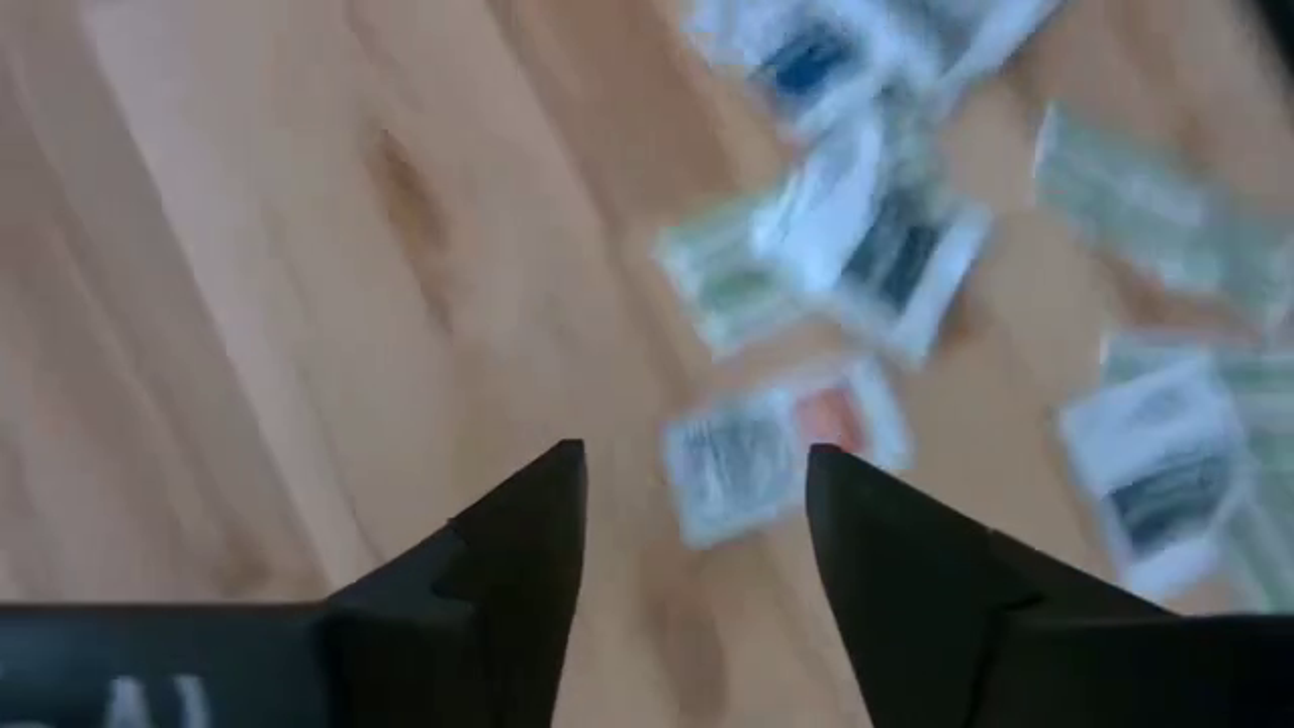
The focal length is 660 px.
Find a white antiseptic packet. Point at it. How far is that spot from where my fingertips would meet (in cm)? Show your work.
Where the fingertips would meet: at (711, 484), depth ≈ 11.0 cm
White antiseptic packet: at (1153, 433), depth ≈ 17.4 cm
Ahead = object depth - fingertip depth = 17.4 - 11.0 = 6.4 cm
Right of the fingertips ≈ 12.5 cm
Down from the fingertips ≈ -0.2 cm
Straight-line distance = sqrt(ahead^2 + right^2 + down^2) = sqrt(6.4^2 + 12.5^2 + (-0.2)^2) = 14.0 cm
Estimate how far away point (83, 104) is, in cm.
14.2
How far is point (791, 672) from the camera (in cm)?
15.3
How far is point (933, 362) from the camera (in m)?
0.169
